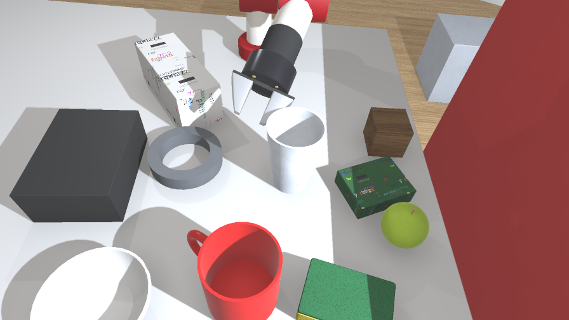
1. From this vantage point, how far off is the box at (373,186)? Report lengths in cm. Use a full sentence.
The z-distance from the camera to the box at (373,186) is 50.3 centimetres.
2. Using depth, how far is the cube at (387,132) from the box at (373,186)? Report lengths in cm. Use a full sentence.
The cube at (387,132) and the box at (373,186) are 9.4 centimetres apart.
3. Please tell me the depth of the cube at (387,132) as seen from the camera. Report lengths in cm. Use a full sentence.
The photo places the cube at (387,132) at a depth of 53.8 centimetres.
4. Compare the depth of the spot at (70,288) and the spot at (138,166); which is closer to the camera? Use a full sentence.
Weighing the spot at (70,288) against the spot at (138,166) for camera distance, the nearer is the spot at (70,288).
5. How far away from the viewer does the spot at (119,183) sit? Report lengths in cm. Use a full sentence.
In camera coordinates, the spot at (119,183) has a depth of 45.5 centimetres.
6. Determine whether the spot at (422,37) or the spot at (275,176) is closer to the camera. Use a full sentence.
From the camera's viewpoint, the closer of the spot at (422,37) and the spot at (275,176) is the spot at (275,176).
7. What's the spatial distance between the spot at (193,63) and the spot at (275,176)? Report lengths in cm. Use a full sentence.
The Euclidean distance from the spot at (193,63) to the spot at (275,176) measures 25.5 centimetres.
